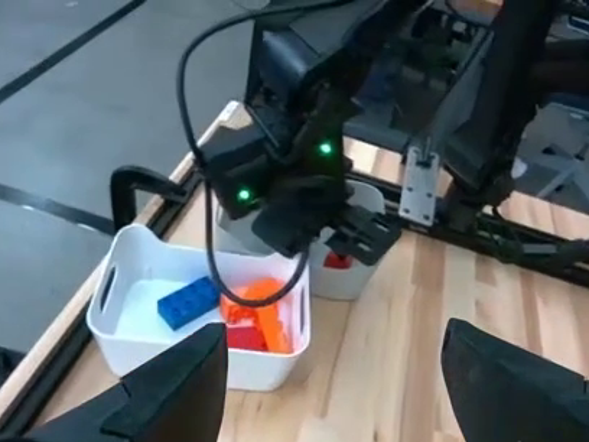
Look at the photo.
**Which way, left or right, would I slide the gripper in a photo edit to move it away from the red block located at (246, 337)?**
right

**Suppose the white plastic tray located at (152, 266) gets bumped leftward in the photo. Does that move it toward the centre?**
no

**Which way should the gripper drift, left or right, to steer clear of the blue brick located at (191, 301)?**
right

